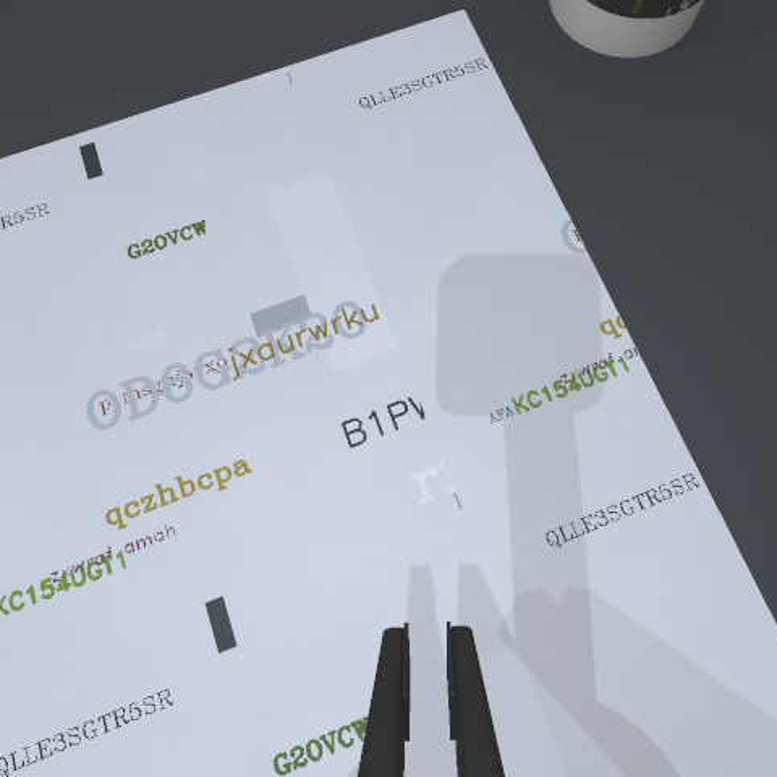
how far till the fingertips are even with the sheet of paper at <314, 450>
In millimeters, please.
55 millimeters.
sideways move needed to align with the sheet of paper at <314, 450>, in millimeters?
32 millimeters left.
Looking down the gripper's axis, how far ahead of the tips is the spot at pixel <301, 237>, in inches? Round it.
4 inches.
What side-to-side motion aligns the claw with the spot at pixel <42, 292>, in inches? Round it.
5 inches left.
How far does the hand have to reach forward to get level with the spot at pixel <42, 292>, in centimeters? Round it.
9 centimeters.
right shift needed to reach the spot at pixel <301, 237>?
No.
